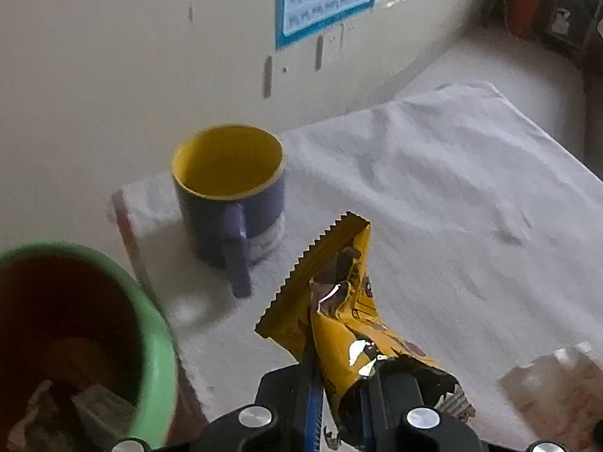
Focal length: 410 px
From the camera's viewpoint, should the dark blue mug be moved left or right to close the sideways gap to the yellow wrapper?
Right

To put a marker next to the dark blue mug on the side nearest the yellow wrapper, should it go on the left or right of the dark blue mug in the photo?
Right

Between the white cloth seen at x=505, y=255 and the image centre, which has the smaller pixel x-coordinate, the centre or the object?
The centre

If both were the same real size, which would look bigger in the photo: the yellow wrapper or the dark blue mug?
The yellow wrapper

